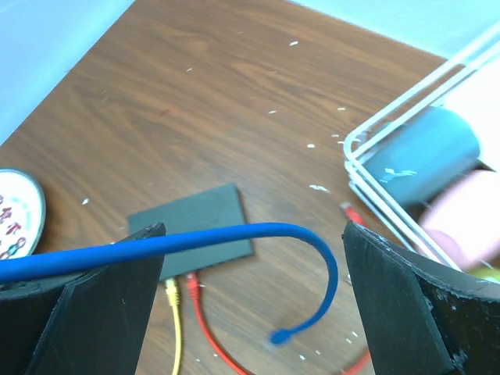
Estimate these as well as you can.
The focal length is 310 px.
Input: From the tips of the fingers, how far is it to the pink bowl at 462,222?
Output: 9.4 inches
